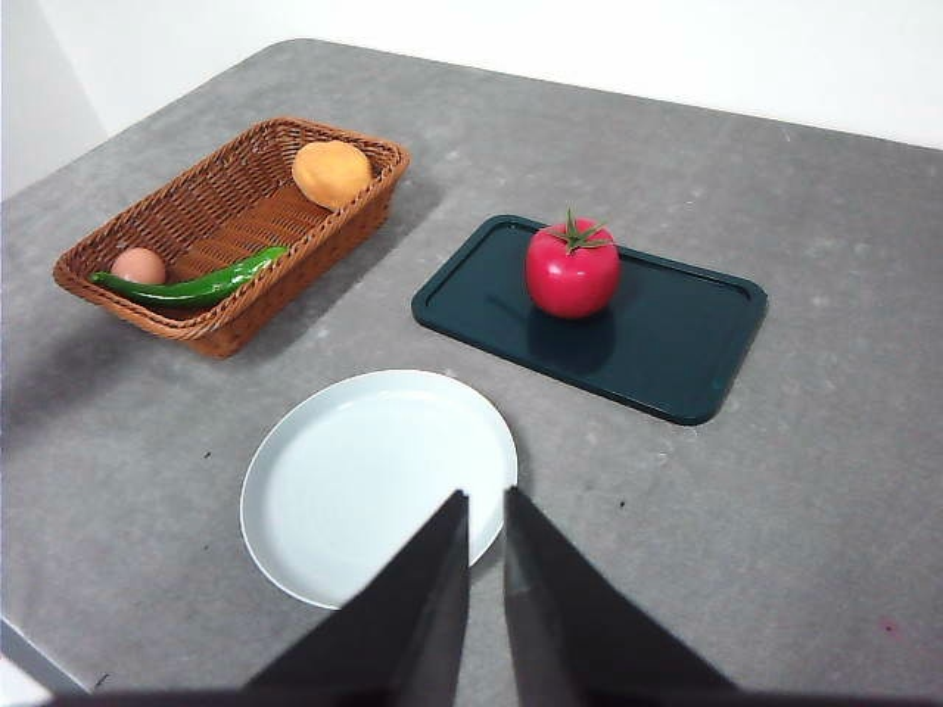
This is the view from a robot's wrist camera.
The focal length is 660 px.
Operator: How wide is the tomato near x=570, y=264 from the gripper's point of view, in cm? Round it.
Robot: 8 centimetres
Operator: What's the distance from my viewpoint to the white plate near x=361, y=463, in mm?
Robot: 469 millimetres
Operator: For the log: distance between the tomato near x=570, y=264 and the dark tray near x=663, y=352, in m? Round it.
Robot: 0.10 metres
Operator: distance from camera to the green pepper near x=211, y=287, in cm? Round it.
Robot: 56 centimetres
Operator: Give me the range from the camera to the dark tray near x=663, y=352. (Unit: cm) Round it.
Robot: 52 centimetres
